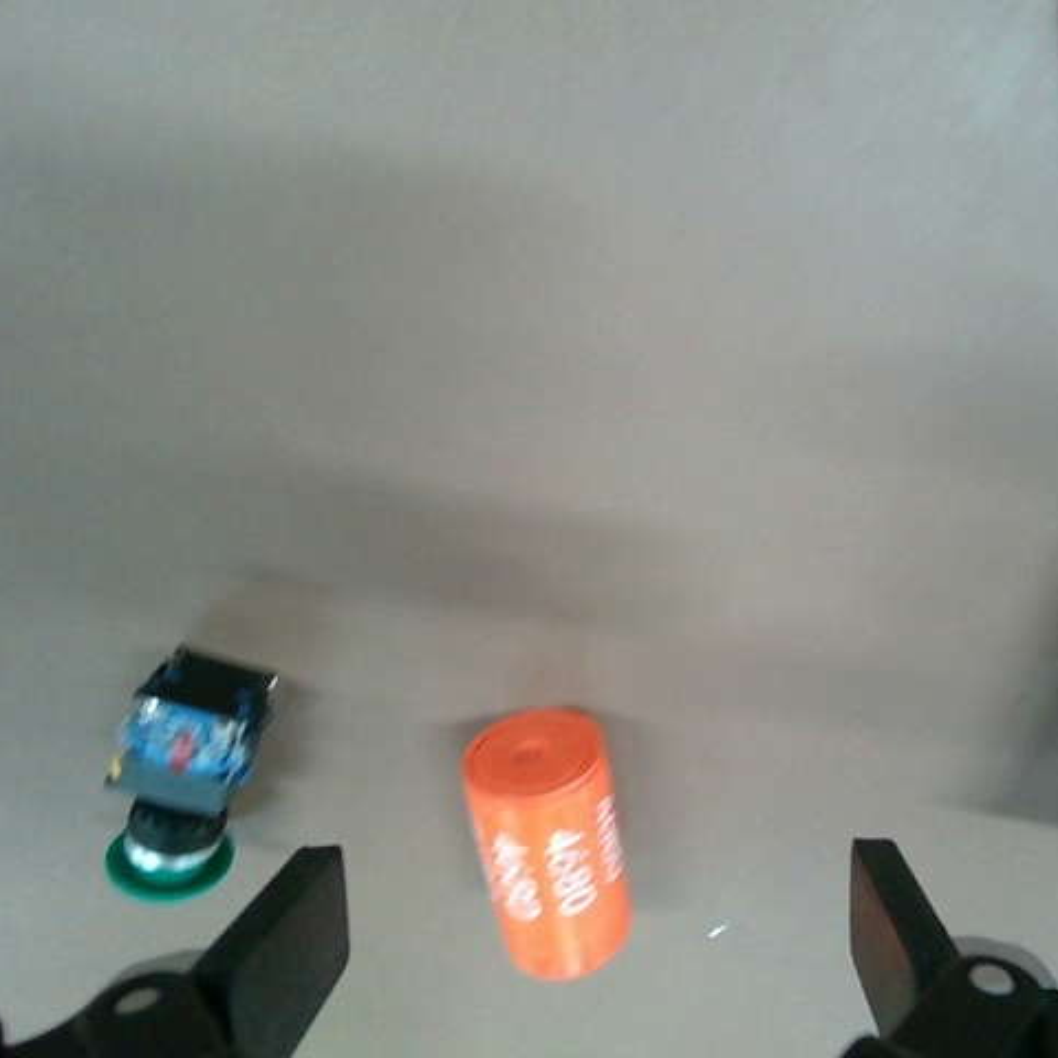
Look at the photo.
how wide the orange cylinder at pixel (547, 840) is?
The orange cylinder at pixel (547, 840): about 5cm.
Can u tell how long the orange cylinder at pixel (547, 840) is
I make the orange cylinder at pixel (547, 840) about 9cm.
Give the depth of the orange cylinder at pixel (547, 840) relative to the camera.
It's roughly 27cm from the lens.
